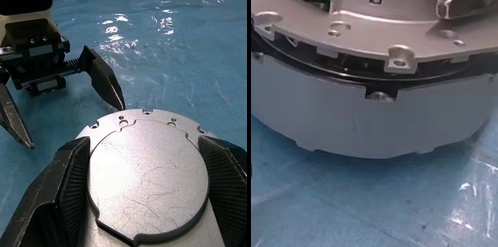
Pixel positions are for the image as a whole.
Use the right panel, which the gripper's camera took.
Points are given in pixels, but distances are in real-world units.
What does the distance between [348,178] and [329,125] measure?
2.1 cm

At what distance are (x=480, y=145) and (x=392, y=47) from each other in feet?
0.197

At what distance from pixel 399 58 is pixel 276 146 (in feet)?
0.177

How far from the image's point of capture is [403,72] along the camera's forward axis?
0.353 ft

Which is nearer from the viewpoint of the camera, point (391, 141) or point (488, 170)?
point (391, 141)

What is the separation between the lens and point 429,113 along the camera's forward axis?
119 millimetres

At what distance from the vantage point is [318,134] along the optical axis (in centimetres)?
12.2

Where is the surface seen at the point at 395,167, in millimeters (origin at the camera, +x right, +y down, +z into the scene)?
(6, 14, 139)

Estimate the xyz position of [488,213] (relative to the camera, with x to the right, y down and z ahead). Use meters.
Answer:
(0.033, 0.026, 0.131)

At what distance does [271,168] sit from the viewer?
132mm

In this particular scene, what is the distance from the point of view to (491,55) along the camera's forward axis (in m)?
0.120

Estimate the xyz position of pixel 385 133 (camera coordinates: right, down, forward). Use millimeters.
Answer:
(3, 3, 120)

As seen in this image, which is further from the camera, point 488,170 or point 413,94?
point 488,170

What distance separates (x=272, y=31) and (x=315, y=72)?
0.049 feet

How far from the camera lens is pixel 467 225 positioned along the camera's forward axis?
12.7 centimetres

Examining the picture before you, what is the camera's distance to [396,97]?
112 mm

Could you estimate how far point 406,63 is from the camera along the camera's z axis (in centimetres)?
10.5

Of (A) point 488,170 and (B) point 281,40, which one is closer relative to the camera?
(B) point 281,40

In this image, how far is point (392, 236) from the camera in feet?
0.396

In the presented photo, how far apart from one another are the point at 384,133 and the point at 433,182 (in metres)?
0.027
